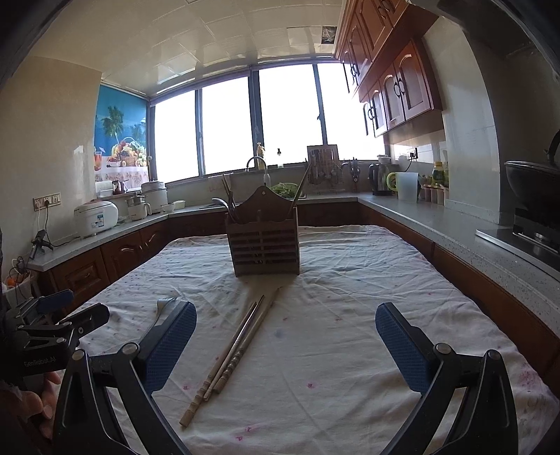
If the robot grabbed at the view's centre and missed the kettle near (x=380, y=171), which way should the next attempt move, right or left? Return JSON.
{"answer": "right"}
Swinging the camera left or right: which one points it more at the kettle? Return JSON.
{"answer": "right"}
